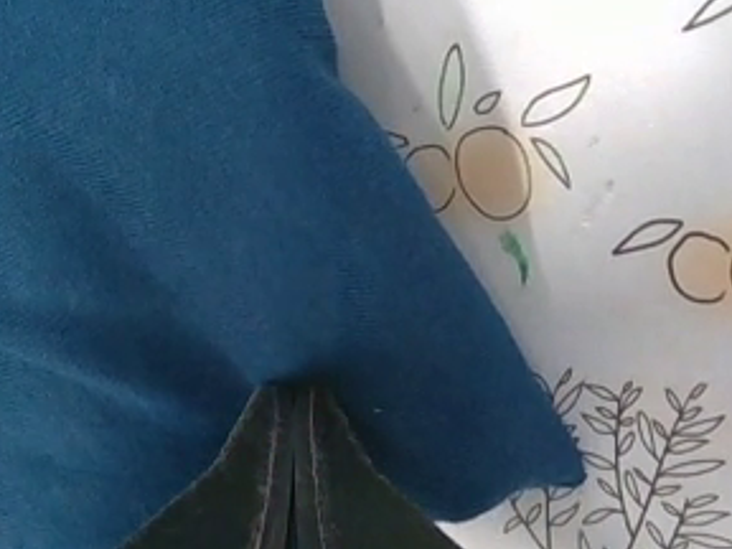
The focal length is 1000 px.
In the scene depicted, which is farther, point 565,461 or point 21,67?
point 565,461

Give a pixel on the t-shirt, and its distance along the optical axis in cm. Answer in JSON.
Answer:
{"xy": [1, 39], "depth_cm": 12.0}

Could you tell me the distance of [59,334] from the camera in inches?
5.11

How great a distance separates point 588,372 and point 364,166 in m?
0.043

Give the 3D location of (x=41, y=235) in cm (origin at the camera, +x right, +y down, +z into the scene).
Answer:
(-4.1, -0.5, 12.5)

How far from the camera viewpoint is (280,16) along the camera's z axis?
11.8cm

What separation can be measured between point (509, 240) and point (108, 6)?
0.060 meters

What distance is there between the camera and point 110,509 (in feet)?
0.462

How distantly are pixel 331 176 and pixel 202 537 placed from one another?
0.050m

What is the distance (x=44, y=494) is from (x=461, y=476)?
6.0 centimetres

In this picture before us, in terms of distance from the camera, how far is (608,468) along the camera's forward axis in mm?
141

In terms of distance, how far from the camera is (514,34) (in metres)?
0.127

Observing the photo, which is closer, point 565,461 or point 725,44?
point 725,44

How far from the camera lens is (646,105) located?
122mm

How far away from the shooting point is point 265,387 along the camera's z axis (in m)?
0.131

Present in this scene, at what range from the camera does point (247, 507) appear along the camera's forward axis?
0.096m

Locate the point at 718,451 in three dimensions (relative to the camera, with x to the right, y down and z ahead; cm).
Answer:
(4.5, 2.3, 13.2)
